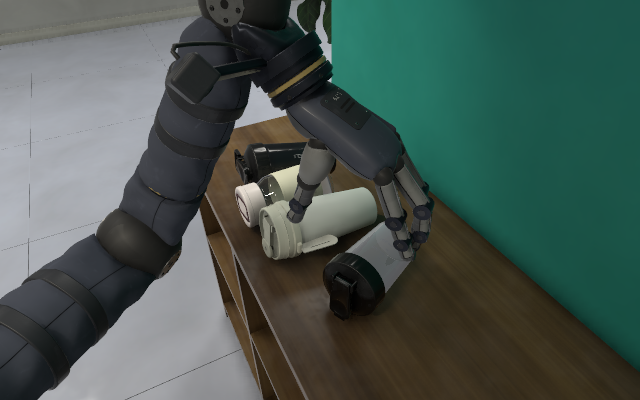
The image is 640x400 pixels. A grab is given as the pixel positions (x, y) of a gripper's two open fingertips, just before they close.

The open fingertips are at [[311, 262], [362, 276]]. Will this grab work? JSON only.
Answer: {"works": false, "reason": "finger_hits_object"}

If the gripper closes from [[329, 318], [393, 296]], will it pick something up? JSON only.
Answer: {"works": false, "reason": "slips"}

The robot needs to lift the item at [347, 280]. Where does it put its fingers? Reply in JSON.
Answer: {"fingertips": [[321, 290], [383, 273]]}

